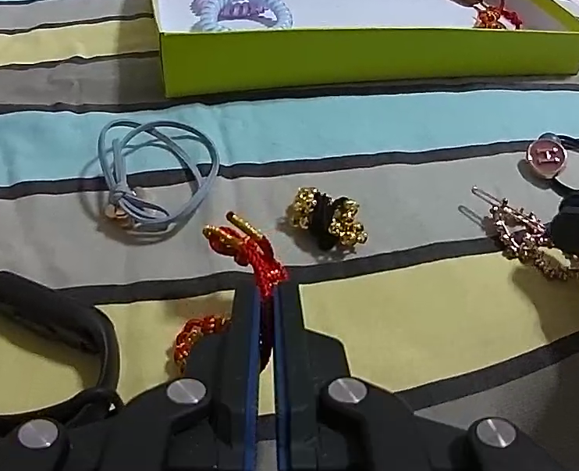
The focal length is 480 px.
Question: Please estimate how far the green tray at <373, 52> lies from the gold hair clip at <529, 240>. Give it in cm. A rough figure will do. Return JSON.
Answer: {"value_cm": 12}

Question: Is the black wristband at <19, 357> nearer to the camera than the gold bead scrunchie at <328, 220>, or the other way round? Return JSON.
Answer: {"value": "black wristband"}

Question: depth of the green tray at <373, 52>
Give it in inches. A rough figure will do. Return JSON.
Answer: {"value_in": 9}

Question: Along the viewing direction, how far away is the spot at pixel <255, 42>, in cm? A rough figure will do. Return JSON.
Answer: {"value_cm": 20}

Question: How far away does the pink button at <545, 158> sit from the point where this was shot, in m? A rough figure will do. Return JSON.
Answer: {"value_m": 0.20}

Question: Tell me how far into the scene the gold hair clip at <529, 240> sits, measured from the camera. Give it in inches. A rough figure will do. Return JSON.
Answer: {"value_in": 7}

